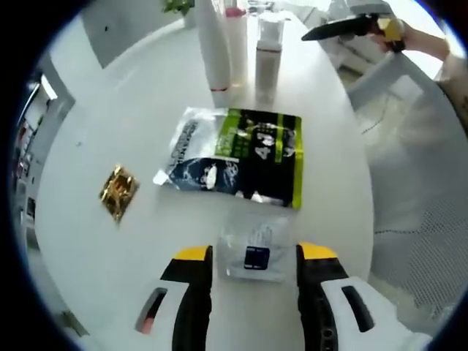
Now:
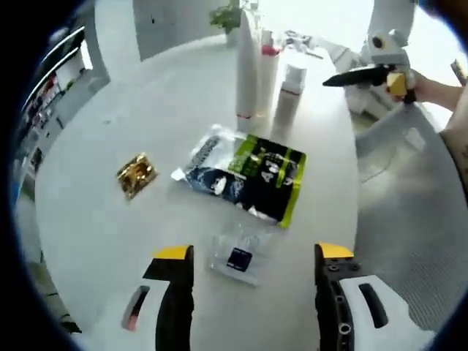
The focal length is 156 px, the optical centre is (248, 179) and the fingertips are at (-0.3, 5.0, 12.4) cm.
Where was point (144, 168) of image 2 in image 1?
[123, 181]
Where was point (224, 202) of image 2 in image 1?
[220, 196]
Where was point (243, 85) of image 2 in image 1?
[211, 54]
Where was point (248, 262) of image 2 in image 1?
[267, 259]
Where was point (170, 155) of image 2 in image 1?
[148, 159]
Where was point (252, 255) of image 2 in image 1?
[270, 250]
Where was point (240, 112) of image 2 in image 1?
[214, 86]
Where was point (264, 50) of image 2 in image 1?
[228, 13]
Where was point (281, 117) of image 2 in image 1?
[263, 81]
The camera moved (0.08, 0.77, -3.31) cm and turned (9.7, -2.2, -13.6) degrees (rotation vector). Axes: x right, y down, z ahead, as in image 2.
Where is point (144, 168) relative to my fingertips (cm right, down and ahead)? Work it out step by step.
Same point in image 1: (123, 181)
Lens distortion: too large to triangulate
Estimated depth ≈ 19.7 cm
Right of the camera ≈ -15.9 cm
Down from the camera ≈ -1.7 cm
Offset = (right, down, depth) - fingertips = (-15.9, -1.7, 19.7) - (-0.3, 5.0, 12.4) = (-15.6, -6.7, 7.3) cm
Between the fingers? no
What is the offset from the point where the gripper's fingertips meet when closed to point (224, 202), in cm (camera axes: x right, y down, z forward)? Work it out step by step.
Same point in image 1: (220, 196)
Lens distortion: small
Without the rotation = (220, 196) rotated by (-9.7, 2.2, 13.6) degrees = (219, 216)
Shift in y = 216 - 202 = 14 px
Pixels from centre = 216 - 179 = 37 px
Depth = (focal length · move down - pixels from centre · move ahead) / shift = (156 · 0.77 - 37 · (-3.31)) / 14 = (120.12 - (-122.47)) / 14 = 242.59 / 14 = 17.3 cm
Right of the camera = (x - centre x) · depth / focal length = (224 - 248) · 17.3 / 156 = -2.7 cm
Down from the camera = (y - centre y) · depth / focal length = (202 - 179) · 17.3 / 156 = 2.6 cm
Offset = (right, down, depth) - fingertips = (-2.7, 2.6, 17.3) - (-0.3, 5.0, 12.4) = (-2.4, -2.4, 4.9) cm
Between the fingers? no
